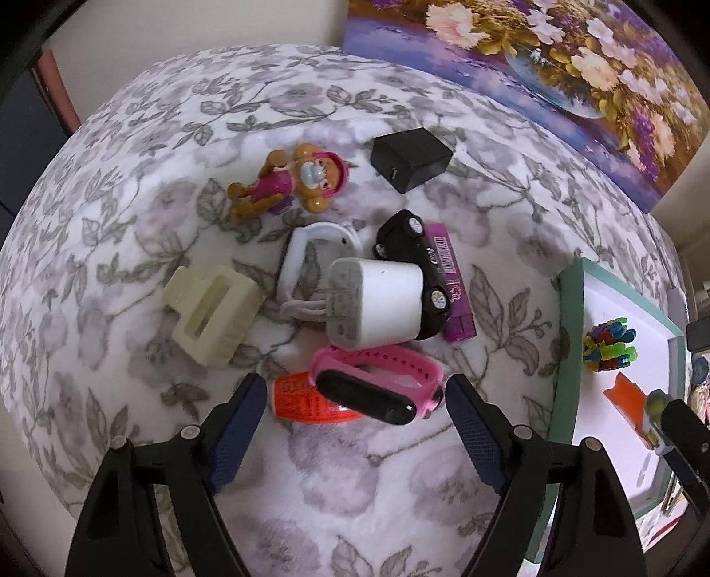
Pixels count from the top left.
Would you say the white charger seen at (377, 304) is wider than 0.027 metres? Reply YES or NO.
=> YES.
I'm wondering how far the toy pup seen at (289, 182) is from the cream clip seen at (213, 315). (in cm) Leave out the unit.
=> 9.0
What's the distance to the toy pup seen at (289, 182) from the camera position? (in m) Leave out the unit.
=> 0.150
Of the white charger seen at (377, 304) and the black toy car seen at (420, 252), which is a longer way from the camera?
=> black toy car
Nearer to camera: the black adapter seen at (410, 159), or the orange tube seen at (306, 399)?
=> orange tube
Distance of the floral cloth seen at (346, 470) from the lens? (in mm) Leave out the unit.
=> 132
